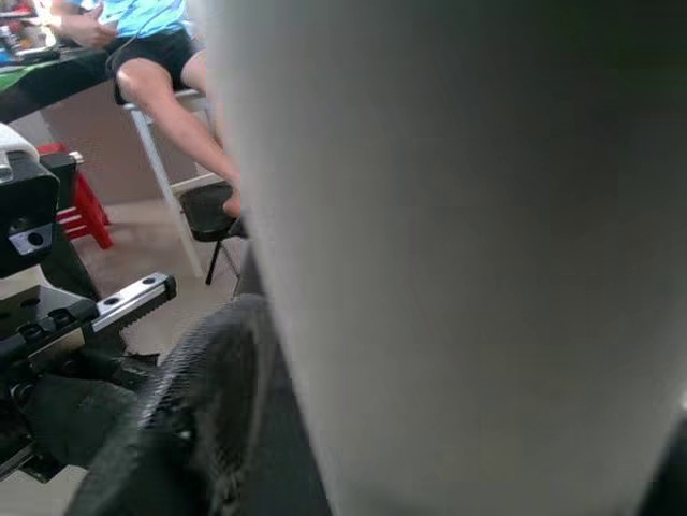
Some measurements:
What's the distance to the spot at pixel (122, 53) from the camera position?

about 38.5 inches

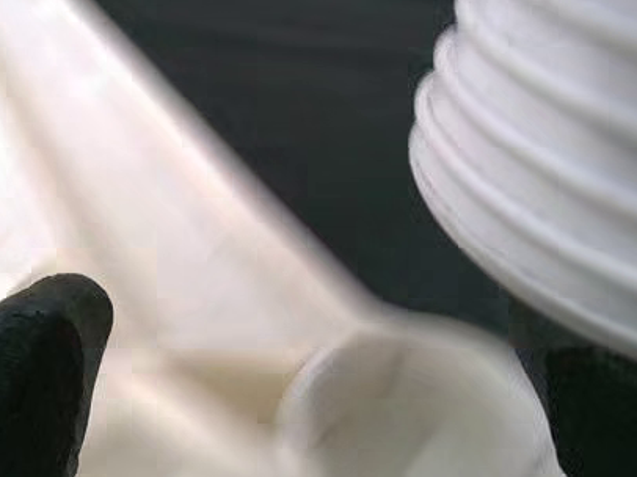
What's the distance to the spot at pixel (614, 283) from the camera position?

about 2.7 inches

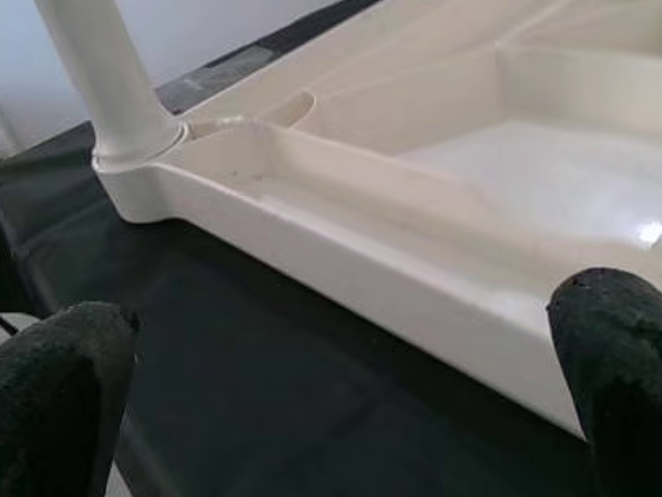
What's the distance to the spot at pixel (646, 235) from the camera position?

about 9.2 inches

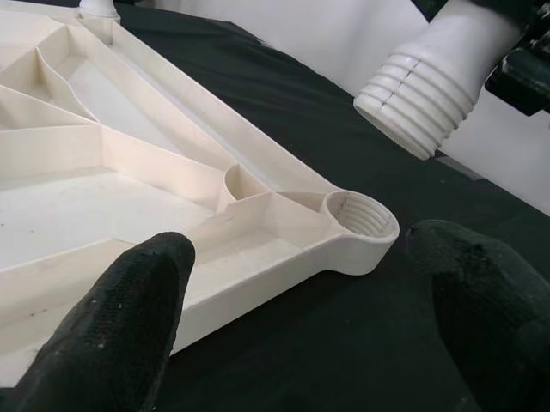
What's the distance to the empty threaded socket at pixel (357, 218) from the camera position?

about 11.0 inches

